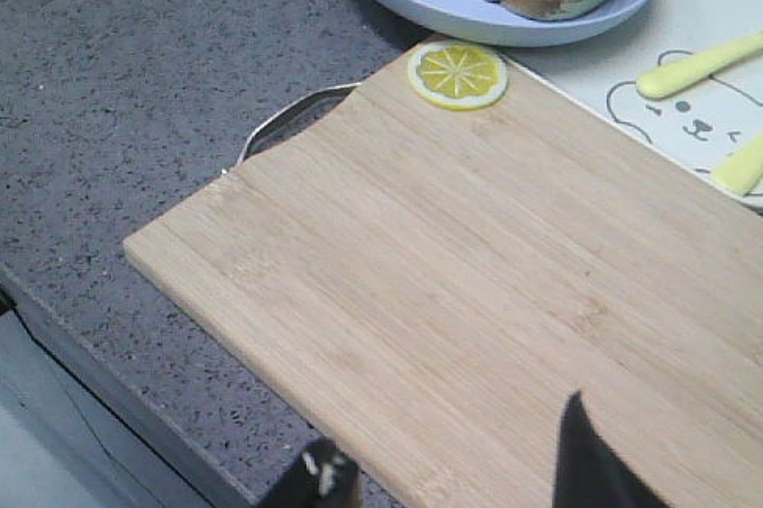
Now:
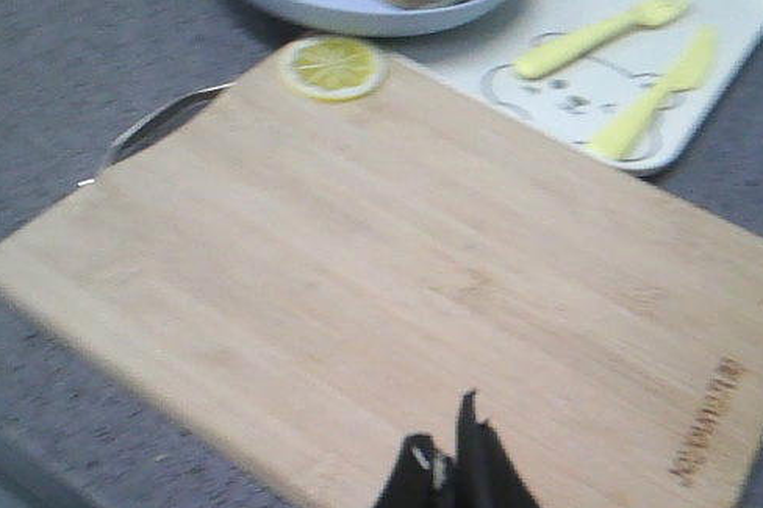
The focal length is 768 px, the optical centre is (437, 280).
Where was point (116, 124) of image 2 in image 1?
[248, 114]
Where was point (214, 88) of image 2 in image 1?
[342, 86]
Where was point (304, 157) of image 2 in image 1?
[429, 165]
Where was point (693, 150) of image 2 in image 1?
out of view
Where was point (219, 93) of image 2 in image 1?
[347, 92]
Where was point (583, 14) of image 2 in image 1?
[712, 34]
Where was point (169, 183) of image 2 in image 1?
[300, 181]
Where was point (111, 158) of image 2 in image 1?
[247, 150]
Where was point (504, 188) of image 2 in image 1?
[625, 214]
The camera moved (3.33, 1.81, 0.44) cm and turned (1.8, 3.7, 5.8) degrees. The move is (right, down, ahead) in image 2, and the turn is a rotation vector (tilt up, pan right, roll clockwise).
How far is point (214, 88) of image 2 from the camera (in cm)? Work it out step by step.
Same point in image 1: (342, 86)
Lens distortion: small
Without the rotation = (342, 86) rotated by (-1.8, -3.7, -5.8) degrees = (274, 123)
Shift in x = 274 - 214 = 60 px
Pixels from centre = 274 - 437 = -163 px
Depth = (focal length * move right - pixels from centre * move ahead) / shift = (768 * 3.33 - (-163) * 0.44) / 60 = (2557.44 - (-71.72)) / 60 = 2629.16 / 60 = 43.8 cm
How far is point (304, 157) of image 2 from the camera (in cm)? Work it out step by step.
Same point in image 1: (429, 165)
Lens distortion: small
Without the rotation = (429, 165) rotated by (-1.8, -3.7, -5.8) degrees = (369, 193)
Shift in x = 369 - 304 = 65 px
Pixels from centre = 369 - 437 = -68 px
Depth = (focal length * move right - pixels from centre * move ahead) / shift = (768 * 3.33 - (-68) * 0.44) / 65 = (2557.44 - (-29.92)) / 65 = 2587.36 / 65 = 39.8 cm
